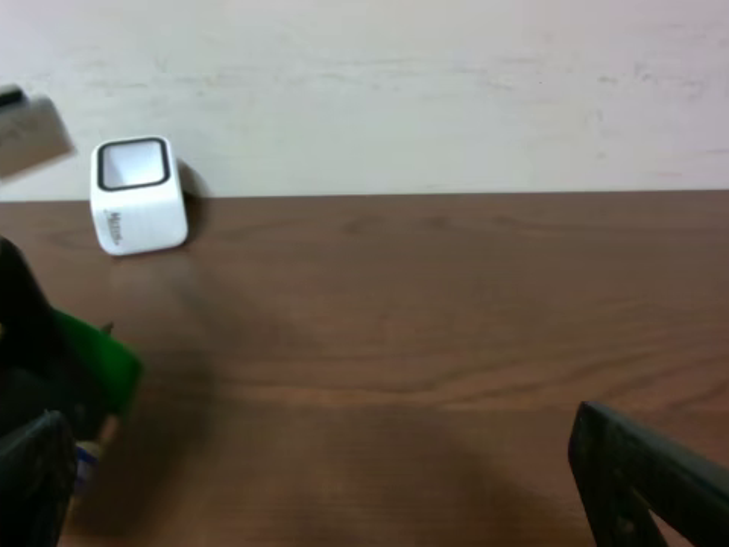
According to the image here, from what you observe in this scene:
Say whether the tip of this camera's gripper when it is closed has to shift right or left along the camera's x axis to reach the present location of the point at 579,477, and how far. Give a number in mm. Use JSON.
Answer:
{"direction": "right", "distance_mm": 51}

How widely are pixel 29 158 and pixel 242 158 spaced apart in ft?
1.410

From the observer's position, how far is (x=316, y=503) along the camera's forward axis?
25.7 cm

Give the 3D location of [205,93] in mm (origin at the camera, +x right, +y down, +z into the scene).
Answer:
(-178, -202, 534)

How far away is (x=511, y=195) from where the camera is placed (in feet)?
1.974

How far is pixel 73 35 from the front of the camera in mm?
498

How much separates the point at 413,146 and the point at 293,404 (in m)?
0.360

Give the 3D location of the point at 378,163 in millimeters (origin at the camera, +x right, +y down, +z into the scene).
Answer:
(15, -129, 582)

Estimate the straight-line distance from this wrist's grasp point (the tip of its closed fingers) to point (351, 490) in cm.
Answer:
18.9

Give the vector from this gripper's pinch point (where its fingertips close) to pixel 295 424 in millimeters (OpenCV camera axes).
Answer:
(-33, 59, 208)

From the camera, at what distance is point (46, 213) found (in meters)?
0.562

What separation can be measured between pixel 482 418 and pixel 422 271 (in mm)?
173

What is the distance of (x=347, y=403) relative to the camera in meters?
0.318

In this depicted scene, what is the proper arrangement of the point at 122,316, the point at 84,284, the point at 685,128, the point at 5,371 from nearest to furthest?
the point at 5,371, the point at 122,316, the point at 84,284, the point at 685,128

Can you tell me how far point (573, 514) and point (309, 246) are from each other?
0.320 metres

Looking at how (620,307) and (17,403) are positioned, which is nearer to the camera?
(17,403)

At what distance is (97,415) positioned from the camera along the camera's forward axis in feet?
0.555

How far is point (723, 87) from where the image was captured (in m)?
0.551

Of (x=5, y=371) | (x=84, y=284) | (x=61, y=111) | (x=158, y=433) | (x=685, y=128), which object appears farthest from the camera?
(x=685, y=128)

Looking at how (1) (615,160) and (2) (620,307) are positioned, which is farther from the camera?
(1) (615,160)

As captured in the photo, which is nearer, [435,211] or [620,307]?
[620,307]

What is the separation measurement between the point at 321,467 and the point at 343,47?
16.58 inches

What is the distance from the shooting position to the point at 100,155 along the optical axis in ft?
1.602

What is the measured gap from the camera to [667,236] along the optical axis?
0.516 meters

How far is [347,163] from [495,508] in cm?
41.6

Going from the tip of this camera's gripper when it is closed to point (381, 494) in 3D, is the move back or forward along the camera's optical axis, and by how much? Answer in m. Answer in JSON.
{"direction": "forward", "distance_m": 0.170}

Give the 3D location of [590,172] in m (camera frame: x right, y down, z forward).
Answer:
(0.258, -0.117, 0.596)
